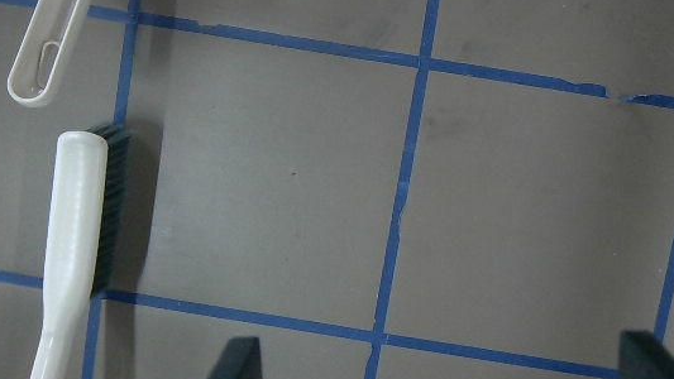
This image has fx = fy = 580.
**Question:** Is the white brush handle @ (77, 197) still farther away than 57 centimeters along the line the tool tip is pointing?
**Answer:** No

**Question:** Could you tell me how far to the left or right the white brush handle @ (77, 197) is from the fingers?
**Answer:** Probably 25.2 centimeters to the left.

